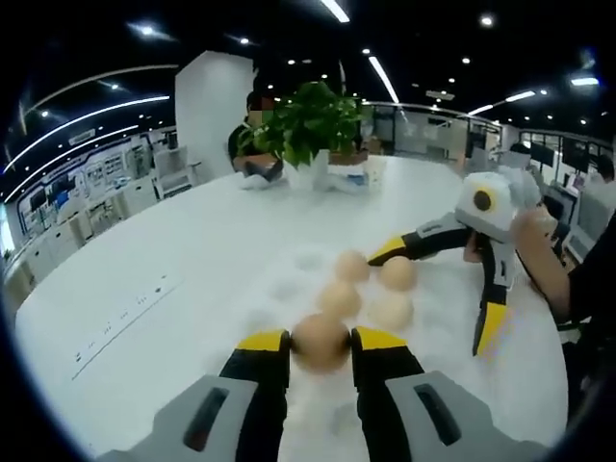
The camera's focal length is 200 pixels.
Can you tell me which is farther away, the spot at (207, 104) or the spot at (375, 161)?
the spot at (207, 104)
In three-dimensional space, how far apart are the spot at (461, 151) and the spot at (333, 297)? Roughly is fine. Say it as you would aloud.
six hundred twelve centimetres
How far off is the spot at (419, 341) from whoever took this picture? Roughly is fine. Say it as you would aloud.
fourteen centimetres
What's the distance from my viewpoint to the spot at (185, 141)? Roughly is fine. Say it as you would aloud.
two hundred seventy-four centimetres
